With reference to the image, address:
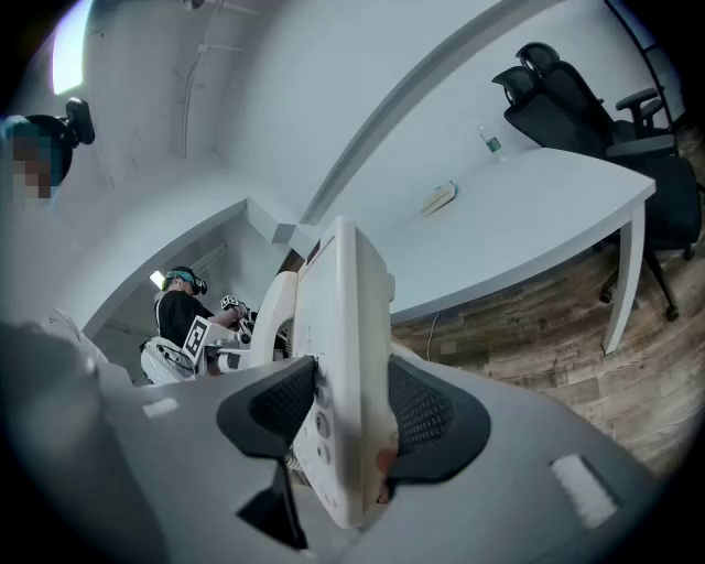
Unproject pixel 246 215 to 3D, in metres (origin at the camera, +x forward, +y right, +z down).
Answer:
(1.817, -1.360, -0.802)

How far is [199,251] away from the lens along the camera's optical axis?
9.708ft

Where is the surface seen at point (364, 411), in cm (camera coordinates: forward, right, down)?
(7.6, 0.5, 7.1)

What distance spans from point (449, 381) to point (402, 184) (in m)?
1.423

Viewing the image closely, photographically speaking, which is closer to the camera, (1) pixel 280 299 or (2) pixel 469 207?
(1) pixel 280 299

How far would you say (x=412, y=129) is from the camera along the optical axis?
0.901m

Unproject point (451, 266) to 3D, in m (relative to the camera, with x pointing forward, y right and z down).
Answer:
(0.444, 0.282, -0.037)

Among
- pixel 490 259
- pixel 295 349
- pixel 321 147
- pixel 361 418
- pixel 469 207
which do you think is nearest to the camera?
pixel 361 418

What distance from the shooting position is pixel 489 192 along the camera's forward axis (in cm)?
50.9

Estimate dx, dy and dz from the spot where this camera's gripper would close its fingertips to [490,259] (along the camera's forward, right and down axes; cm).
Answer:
(22.3, 33.1, -9.9)

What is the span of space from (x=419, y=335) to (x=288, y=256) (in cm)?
209.6

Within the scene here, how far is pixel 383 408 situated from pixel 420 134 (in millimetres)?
1431

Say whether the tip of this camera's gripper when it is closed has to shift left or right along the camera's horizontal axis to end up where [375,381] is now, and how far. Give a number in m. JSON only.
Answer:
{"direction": "right", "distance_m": 0.019}

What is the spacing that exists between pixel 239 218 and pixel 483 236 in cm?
315.3

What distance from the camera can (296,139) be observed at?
1152 millimetres

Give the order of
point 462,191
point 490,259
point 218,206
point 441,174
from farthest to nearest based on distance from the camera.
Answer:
point 218,206 → point 441,174 → point 462,191 → point 490,259

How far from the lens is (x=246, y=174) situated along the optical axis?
5.294 feet

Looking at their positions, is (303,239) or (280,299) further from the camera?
(303,239)

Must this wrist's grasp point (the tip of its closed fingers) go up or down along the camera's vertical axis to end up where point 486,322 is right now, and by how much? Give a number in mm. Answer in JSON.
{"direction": "down", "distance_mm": 225}

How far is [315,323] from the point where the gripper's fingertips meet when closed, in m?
0.030

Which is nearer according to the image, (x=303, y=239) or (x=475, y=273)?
(x=475, y=273)

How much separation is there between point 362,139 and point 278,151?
2.725ft

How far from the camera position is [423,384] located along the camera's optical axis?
0.063 metres

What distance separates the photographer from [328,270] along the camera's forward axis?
0.347ft

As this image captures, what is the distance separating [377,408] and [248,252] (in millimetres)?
3556

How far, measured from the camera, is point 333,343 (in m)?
0.087

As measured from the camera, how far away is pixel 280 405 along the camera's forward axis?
60 mm
